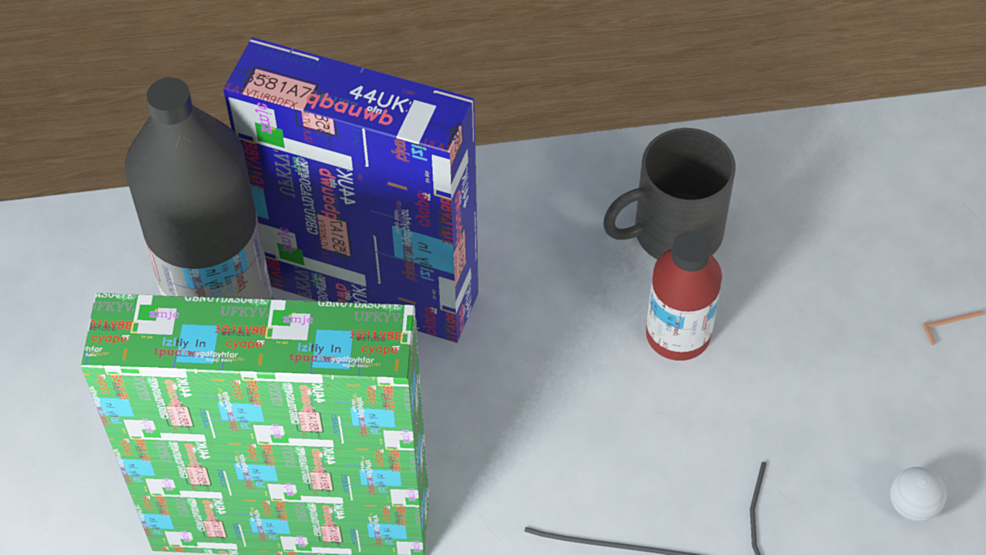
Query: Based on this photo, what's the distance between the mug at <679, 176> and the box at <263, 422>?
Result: 0.51 m
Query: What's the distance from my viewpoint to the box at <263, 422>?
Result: 1.22 m
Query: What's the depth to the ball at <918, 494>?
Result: 1.39 m
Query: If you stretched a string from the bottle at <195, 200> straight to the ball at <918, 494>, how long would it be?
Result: 0.59 m
